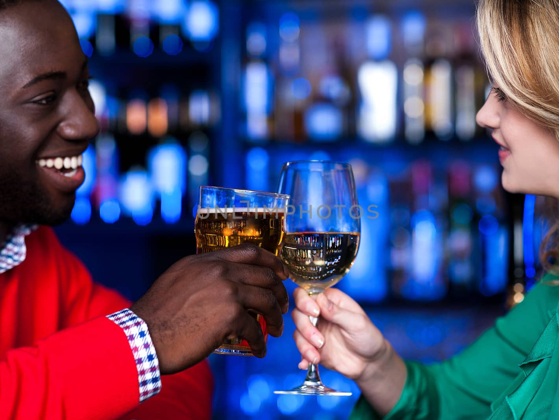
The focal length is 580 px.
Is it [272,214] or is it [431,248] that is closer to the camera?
[272,214]

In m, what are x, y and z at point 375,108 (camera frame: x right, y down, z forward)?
(0.42, -0.44, 2.50)

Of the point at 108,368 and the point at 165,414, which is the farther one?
the point at 165,414

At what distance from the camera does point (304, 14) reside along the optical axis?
2596 millimetres

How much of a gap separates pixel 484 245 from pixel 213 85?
1359 millimetres

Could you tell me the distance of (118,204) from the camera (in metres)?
2.70

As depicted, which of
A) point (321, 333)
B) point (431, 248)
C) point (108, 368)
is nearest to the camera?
point (108, 368)

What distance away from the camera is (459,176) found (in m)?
2.55

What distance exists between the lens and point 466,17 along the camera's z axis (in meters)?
2.58

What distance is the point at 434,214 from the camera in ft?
8.26

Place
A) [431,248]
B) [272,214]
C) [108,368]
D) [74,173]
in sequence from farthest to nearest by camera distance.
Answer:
[431,248] > [74,173] > [272,214] > [108,368]

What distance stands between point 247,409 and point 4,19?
1838 mm

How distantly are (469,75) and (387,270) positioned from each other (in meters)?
0.90

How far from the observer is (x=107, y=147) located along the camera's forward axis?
8.91ft

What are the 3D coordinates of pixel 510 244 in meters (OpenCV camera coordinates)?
(0.92, 0.14, 2.28)

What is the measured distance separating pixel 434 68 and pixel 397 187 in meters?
0.55

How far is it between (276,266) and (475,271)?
1.78 meters

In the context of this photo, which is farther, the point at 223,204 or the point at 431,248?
the point at 431,248

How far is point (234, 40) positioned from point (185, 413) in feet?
5.66

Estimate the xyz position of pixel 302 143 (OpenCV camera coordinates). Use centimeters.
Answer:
(10, -28, 247)

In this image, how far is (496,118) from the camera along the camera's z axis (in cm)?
108

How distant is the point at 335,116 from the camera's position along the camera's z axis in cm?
257

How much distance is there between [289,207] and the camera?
101 cm
